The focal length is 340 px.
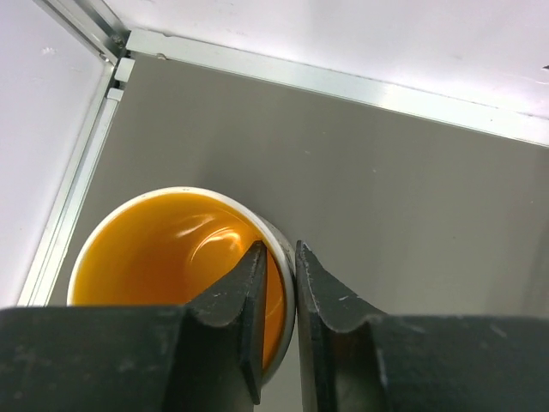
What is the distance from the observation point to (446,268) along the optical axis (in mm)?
228

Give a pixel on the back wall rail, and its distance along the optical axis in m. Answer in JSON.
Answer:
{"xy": [342, 81], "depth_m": 0.256}

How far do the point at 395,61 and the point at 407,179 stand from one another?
0.275ft

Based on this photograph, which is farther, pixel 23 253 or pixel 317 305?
pixel 23 253

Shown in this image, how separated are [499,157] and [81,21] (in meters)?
0.339

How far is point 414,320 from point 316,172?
21.9 centimetres

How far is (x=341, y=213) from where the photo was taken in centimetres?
24.1

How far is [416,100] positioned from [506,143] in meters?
0.069

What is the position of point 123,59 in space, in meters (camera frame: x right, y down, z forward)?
(-0.136, -0.129, 0.292)

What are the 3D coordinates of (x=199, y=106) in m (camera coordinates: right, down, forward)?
(-0.064, -0.080, 0.268)

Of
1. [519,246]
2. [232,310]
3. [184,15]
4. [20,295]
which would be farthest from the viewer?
[20,295]

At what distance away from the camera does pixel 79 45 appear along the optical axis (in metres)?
0.283

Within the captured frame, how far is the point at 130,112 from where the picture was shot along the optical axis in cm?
27.4

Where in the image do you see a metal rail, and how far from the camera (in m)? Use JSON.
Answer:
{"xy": [73, 184], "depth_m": 0.288}

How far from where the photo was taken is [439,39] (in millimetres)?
202

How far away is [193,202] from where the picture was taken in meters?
0.147

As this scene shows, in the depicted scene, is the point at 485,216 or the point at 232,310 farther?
the point at 485,216

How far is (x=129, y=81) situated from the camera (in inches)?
10.97

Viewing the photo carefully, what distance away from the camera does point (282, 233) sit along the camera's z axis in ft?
0.789
